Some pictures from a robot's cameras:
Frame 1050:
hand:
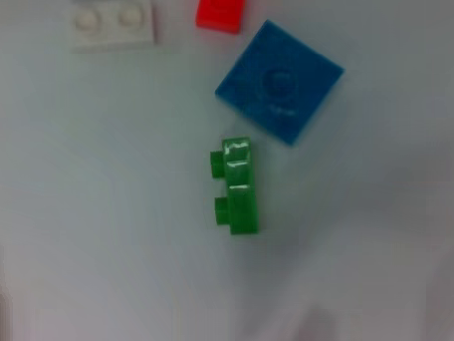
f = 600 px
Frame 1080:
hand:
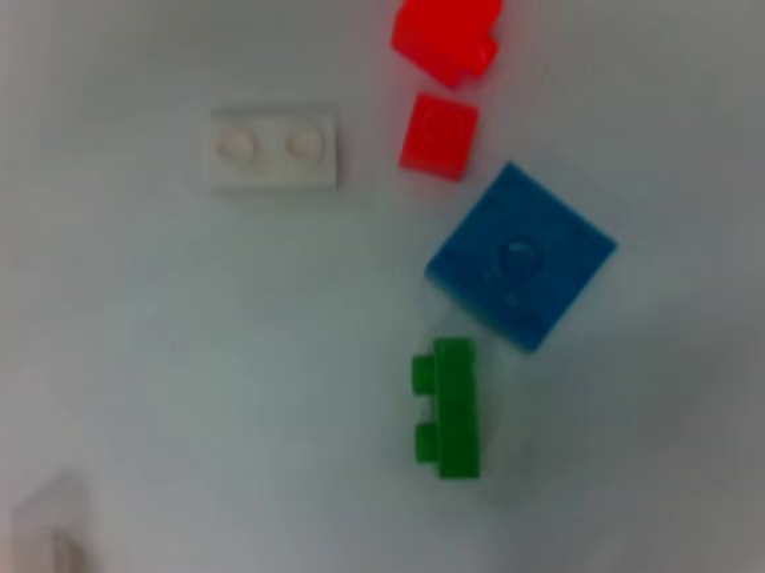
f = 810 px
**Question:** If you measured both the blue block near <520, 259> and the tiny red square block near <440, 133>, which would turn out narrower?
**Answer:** The tiny red square block

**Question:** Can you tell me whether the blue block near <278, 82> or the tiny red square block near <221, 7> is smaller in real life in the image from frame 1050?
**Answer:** The tiny red square block

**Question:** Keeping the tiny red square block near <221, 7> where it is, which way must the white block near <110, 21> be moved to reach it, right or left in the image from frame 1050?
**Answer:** Right

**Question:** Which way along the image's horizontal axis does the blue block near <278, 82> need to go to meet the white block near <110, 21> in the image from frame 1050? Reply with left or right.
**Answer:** Left

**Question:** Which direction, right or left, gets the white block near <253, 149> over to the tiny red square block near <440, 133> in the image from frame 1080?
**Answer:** Right

